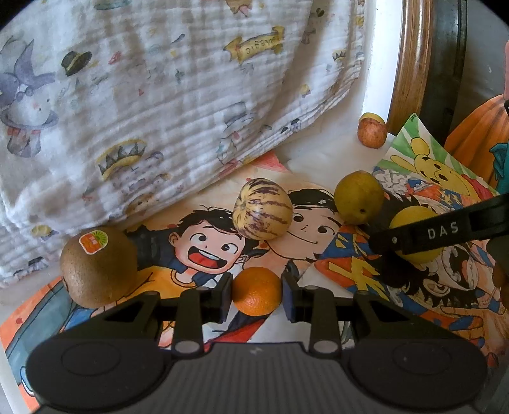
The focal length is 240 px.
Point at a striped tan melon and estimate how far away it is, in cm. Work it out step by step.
Location: (262, 210)
Edge pixels: (251, 239), (275, 183)
Apparent span = √((275 - 251)² + (239 - 183)²) = 61 px
Real span ≈ 5.0 cm
Depth = focal length × real span / apparent span = 240 × 5.0 / 61 = 19.7 cm
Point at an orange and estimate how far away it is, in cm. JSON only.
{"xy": [257, 292], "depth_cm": 13.2}
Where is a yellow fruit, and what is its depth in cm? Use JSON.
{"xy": [359, 197], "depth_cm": 20.8}
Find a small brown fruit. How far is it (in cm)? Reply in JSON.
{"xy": [98, 260], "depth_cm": 12.8}
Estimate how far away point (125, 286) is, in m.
0.15
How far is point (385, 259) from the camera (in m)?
0.20
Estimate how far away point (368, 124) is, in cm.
40.1
